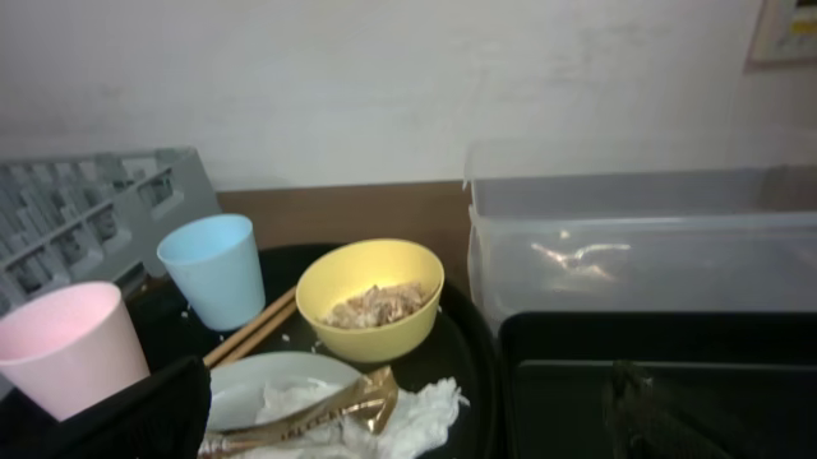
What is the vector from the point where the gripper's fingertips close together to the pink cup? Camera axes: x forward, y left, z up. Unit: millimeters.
(162, 208, -46)

